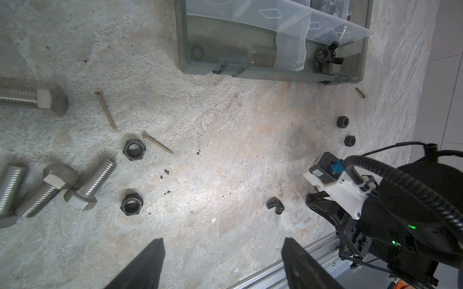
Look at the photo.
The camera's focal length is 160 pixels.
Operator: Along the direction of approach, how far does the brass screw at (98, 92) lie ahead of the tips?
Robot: approx. 0.110 m
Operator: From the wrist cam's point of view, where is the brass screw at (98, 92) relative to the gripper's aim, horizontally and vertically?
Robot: left by 0.122 m / up by 0.067 m
